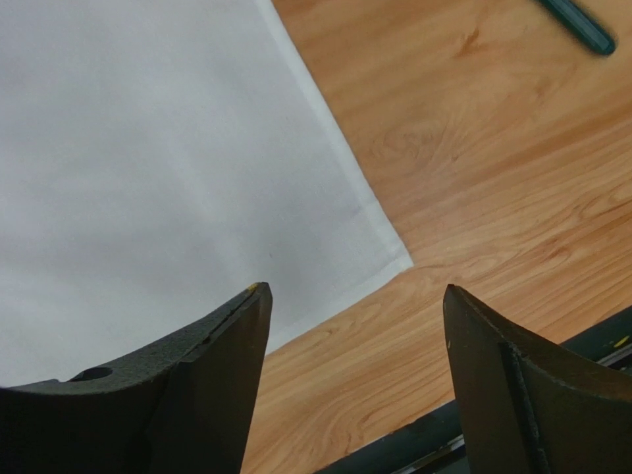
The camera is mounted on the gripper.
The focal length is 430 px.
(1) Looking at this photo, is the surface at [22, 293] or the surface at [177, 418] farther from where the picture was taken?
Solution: the surface at [22, 293]
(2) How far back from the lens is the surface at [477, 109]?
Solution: 25.7 centimeters
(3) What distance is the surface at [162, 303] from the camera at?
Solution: 26.3 centimeters
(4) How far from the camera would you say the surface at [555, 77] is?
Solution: 25.6 centimeters
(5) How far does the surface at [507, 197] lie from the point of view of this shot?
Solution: 26.3 centimeters
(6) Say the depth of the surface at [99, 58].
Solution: 24.8 centimeters
